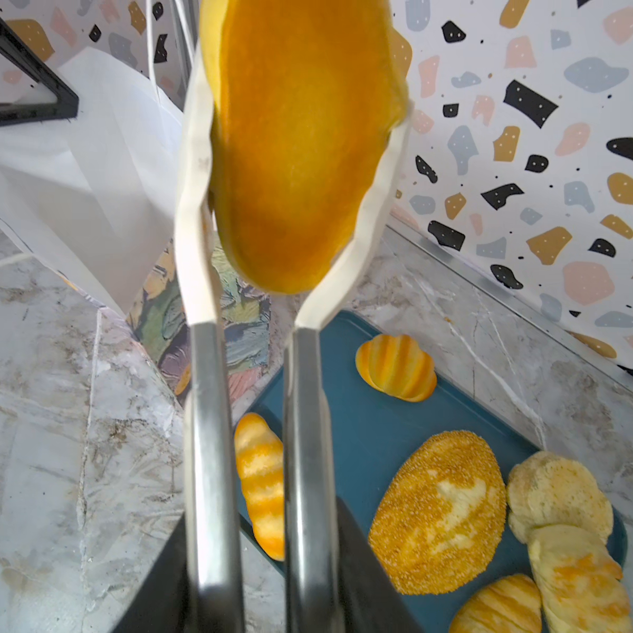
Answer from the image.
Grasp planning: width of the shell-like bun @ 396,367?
0.092 m.
